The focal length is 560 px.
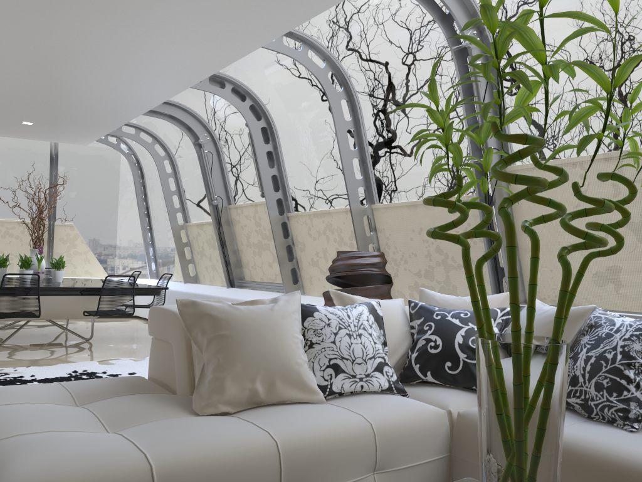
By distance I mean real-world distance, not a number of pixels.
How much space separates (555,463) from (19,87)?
6.46 m

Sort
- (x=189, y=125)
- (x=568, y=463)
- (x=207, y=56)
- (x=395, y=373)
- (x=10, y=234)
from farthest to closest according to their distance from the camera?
(x=10, y=234), (x=189, y=125), (x=207, y=56), (x=395, y=373), (x=568, y=463)

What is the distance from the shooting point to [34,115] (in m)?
7.17

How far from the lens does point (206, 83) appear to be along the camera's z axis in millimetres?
6316

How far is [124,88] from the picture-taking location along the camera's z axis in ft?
19.4

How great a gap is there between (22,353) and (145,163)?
4.79m

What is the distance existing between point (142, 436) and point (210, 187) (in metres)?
6.20

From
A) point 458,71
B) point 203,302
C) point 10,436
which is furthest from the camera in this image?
point 458,71

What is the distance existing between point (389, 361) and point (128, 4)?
10.2 ft

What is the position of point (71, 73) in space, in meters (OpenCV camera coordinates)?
(-2.46, -1.65, 5.48)

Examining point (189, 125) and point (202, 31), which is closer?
point (202, 31)

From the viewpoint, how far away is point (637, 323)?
2397 mm

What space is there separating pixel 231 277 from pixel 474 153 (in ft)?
15.7

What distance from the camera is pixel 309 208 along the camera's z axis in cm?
665

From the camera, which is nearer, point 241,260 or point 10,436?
point 10,436

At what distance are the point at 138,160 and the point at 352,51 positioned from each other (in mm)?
6280

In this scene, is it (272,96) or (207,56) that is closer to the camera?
(207,56)

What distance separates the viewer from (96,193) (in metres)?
10.3

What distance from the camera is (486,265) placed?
15.6 ft

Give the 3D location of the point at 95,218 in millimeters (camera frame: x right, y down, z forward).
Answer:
(-4230, -418, 10434)

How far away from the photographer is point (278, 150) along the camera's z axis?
22.4ft

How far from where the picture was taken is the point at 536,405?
1.16 meters

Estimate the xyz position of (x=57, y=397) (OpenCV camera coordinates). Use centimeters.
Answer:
(-115, 69, 244)
